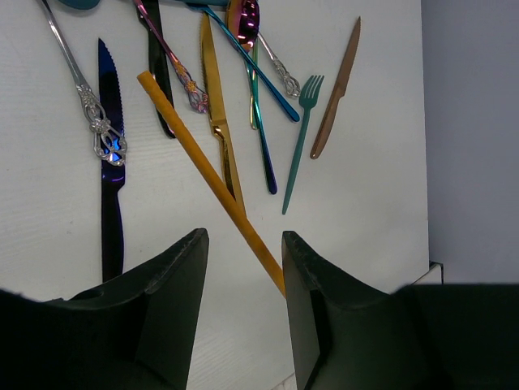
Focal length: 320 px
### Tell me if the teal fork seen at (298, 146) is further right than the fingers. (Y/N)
Y

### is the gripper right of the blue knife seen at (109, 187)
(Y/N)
Y

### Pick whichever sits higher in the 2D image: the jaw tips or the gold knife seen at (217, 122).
the gold knife seen at (217, 122)

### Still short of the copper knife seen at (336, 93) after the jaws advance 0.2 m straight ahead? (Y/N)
Y

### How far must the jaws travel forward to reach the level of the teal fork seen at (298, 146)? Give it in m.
around 0.21 m

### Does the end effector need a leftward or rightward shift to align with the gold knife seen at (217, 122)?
left

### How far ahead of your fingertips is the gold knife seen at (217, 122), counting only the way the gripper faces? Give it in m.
around 0.18 m

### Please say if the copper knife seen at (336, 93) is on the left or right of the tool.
right

